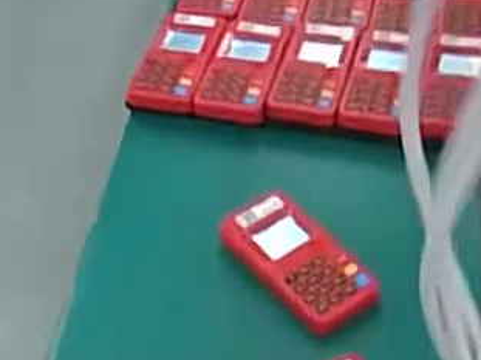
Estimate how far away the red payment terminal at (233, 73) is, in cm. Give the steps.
Opposite edges: (253, 23), (225, 120)
Real size ≈ 9.3 cm
Apparent size = √((253 - 225)² + (120 - 23)²) = 101 px
Focal length ≈ 940 px
Distance from the camera = focal length × real size / apparent size = 940 × 9.3 / 101 = 86.6 cm
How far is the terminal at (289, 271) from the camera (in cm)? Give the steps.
Opposite edges: (245, 204), (356, 316)
Real size ≈ 11.7 cm
Apparent size = √((356 - 245)² + (316 - 204)²) = 158 px
Distance from the camera = focal length × real size / apparent size = 940 × 11.7 / 158 = 69.6 cm
